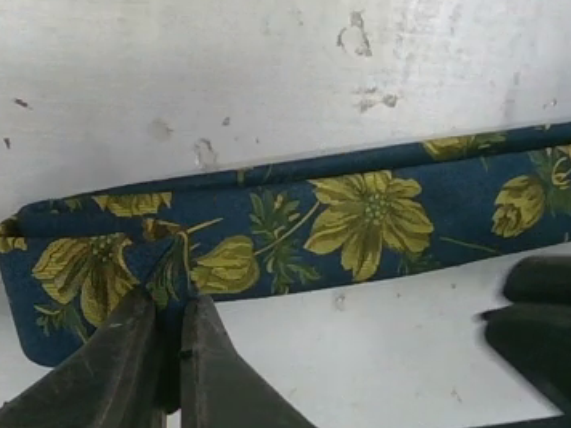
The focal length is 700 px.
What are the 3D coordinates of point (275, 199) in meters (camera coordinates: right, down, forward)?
(-0.004, -0.004, 0.208)

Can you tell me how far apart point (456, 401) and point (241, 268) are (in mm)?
122

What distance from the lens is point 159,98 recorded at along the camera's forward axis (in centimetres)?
19.9

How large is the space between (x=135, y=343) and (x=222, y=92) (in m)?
0.114

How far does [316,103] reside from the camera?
0.221 meters

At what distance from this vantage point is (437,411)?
0.277m

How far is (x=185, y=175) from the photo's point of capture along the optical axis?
0.208 m

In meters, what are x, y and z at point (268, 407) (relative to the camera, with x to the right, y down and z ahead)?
(-0.002, 0.024, 0.085)

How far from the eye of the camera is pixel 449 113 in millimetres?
243

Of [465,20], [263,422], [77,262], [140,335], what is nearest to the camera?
[263,422]

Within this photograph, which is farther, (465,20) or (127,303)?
(465,20)

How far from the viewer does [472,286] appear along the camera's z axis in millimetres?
268

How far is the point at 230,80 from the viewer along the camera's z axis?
0.207 meters

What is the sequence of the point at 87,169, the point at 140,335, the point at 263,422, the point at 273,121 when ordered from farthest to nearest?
the point at 273,121 → the point at 87,169 → the point at 140,335 → the point at 263,422

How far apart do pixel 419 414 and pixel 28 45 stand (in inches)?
7.69

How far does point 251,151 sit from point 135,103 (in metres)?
0.039

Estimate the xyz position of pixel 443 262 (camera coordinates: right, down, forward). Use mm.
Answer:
(51, 16, 237)

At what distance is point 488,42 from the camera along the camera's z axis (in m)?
0.242

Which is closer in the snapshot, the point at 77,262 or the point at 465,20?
the point at 77,262

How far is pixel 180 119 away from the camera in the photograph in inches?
8.00

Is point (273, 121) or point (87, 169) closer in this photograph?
point (87, 169)

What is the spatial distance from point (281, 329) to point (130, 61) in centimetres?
10.2

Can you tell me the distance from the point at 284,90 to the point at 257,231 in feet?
0.146
